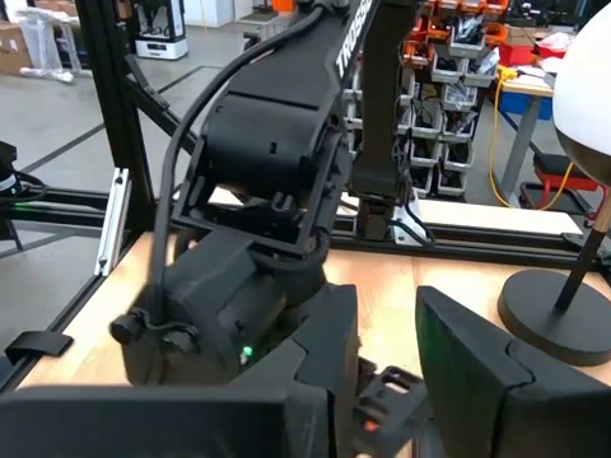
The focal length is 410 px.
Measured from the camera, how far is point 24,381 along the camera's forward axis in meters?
0.434

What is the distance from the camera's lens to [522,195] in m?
2.361

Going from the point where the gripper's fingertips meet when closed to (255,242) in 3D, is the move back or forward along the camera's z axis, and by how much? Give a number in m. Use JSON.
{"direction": "forward", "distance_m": 0.095}

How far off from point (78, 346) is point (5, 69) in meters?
4.742

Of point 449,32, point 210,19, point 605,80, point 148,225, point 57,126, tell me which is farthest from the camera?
point 210,19

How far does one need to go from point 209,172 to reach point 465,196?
7.915 ft

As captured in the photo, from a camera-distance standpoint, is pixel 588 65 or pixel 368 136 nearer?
pixel 588 65

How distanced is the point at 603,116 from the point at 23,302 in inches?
76.45

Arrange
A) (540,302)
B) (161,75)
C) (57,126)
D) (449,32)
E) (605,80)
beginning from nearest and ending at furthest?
(605,80) → (540,302) → (449,32) → (57,126) → (161,75)

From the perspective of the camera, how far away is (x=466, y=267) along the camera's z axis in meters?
0.590

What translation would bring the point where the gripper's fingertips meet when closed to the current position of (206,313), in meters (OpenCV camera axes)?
(-0.063, 0.017, 0.071)

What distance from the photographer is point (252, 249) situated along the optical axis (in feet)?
0.670

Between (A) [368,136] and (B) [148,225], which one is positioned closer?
(A) [368,136]

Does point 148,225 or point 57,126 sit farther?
point 57,126

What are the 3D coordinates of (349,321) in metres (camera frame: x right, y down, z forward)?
(0.009, 0.018, 0.081)

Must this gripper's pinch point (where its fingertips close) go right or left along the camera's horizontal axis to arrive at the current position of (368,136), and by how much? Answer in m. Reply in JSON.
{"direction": "right", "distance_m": 0.059}

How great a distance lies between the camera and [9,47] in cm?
397.5

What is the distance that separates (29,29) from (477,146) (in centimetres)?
401.0

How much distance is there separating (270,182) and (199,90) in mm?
4101

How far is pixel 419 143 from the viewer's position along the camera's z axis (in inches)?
85.01

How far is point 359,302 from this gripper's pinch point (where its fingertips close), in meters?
0.435

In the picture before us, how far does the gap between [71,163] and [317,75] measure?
9.592 feet

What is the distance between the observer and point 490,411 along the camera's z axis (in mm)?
59

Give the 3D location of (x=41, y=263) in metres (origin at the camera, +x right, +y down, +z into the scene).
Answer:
(-1.133, 0.151, 1.865)

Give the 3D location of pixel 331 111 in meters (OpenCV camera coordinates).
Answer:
(0.014, -0.061, 0.210)

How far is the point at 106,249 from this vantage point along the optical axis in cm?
58.3

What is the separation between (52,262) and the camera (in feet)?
6.151
